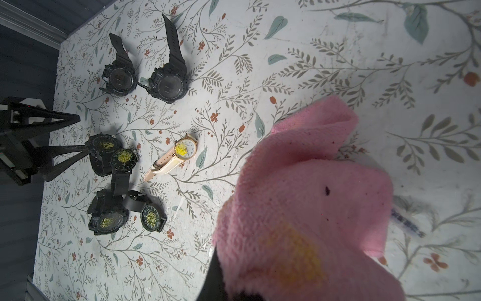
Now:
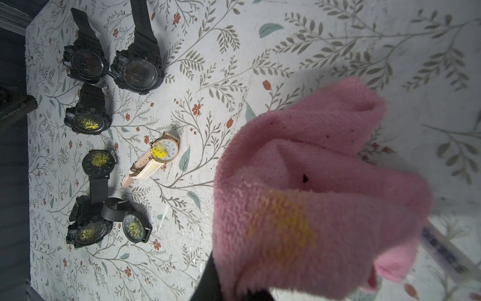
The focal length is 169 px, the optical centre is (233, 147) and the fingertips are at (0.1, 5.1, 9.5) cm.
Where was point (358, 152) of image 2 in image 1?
[341, 152]
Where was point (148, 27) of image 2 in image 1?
[178, 51]
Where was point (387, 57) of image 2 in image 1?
[361, 83]
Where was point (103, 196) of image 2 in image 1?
[124, 189]
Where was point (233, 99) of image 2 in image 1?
[245, 109]
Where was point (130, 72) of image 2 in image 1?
[162, 85]
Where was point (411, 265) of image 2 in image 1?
[384, 241]
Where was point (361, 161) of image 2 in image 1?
[344, 161]
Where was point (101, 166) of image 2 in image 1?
[125, 162]
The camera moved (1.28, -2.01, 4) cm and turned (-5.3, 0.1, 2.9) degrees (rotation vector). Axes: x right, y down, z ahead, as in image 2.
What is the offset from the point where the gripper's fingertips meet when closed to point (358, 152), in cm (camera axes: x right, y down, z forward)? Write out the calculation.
Same point in image 1: (341, 152)
Lens distortion: small
Corrected for the turn = (341, 152) rotated by (5.3, -0.1, -2.9) degrees = (341, 131)
Disparity in y = 131 − 152 = -21 px
Pixels from centre = 131 − 147 = -16 px
Depth = (focal length × move down − pixels from centre × move ahead) ÷ disparity = (169 × (-2.01) − (-16) × 4) ÷ (-21) = (-339.69 − (-64)) ÷ (-21) = -275.69 ÷ (-21) = 13.1 cm
Right of the camera = (x − centre x) × depth ÷ focal length = (358 − 233) × 13.1 ÷ 169 = 9.7 cm
Down from the camera = (y − centre y) × depth ÷ focal length = (152 − 147) × 13.1 ÷ 169 = 0.4 cm
Offset = (right, down, depth) − fingertips = (9.7, 0.4, 13.1) − (0.1, 5.1, 9.5) = (9.6, -4.7, 3.6) cm
If I closed now, would that point be between the fingertips? no
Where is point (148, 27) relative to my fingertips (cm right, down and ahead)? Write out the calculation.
Same point in image 1: (178, 51)
Lens distortion: small
Corrected for the turn = (178, 51) rotated by (5.3, -0.1, -2.9) degrees = (169, 32)
Disparity in x = 169 − 148 = 21 px
Pixels from centre = 169 − 233 = -64 px
Depth = (focal length × move right − pixels from centre × move ahead) ÷ disparity = (169 × 1.28 − (-64) × 4) ÷ 21 = (216.32 − (-256)) ÷ 21 = 472.32 ÷ 21 = 22.5 cm
Right of the camera ≈ -11.2 cm
Down from the camera ≈ -14.9 cm
Offset = (right, down, depth) − fingertips = (-11.2, -14.9, 22.5) − (0.1, 5.1, 9.5) = (-11.3, -20.0, 13.0) cm
If I closed now, would that point be between the fingertips? no
